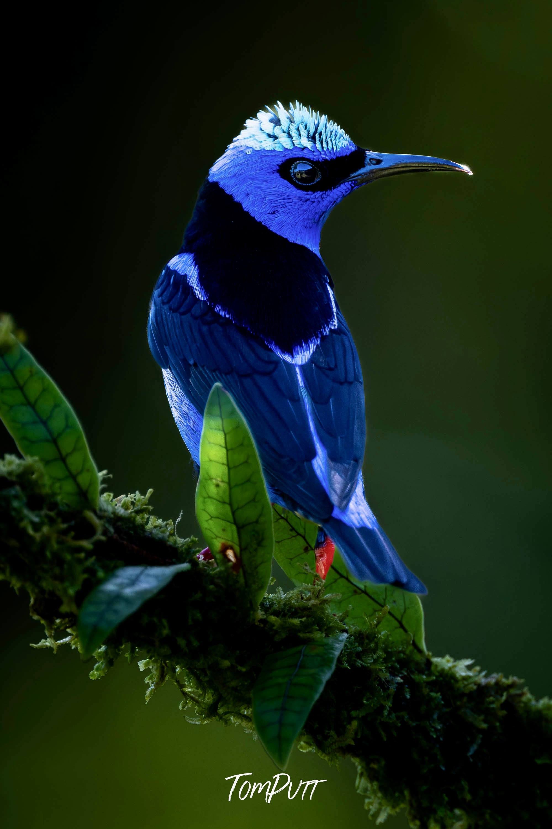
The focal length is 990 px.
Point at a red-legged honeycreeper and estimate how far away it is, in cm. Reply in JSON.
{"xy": [281, 322], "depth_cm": 20.0}
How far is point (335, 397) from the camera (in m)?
0.19
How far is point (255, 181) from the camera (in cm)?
22.9
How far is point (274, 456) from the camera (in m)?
0.18
